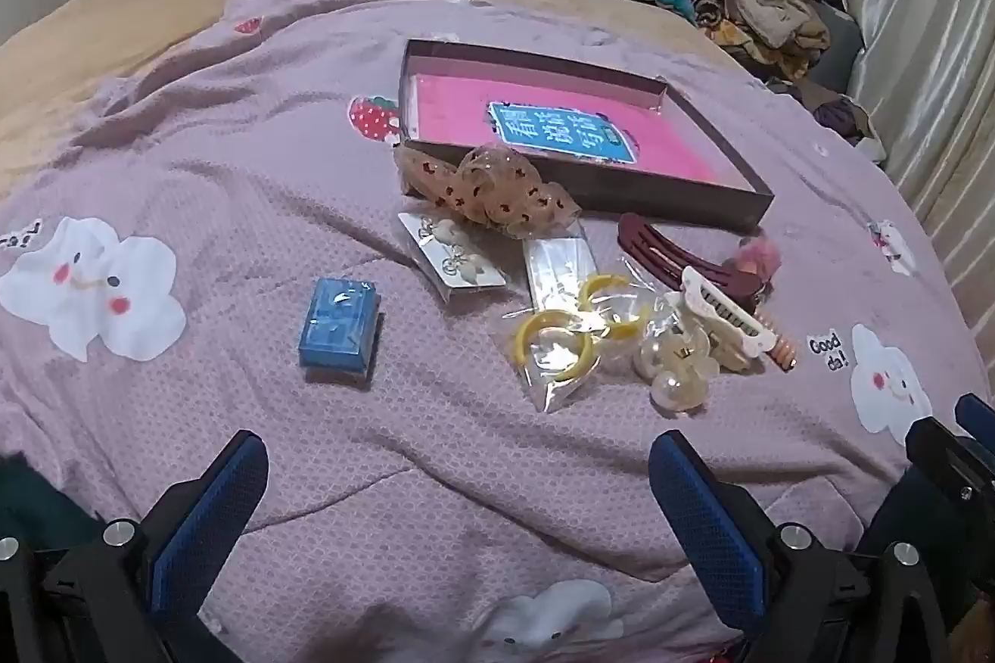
If a line-scan sensor read this frame column by column starting from the left edge, which would it capture first, the dotted bow or the maroon clip?
Options: the maroon clip | the dotted bow
the dotted bow
From the camera's view, which side of the dotted bow should I push, right or left, to slide it toward the maroon clip?
Options: left | right
left
Which half of the picture (right or left) would you mask so that the blue box located at (338, 324) disappears?
Options: left | right
left
Does moving the shallow brown tray located at (682, 199) to the image centre require decreasing its x-coordinate?
Options: no | yes
yes
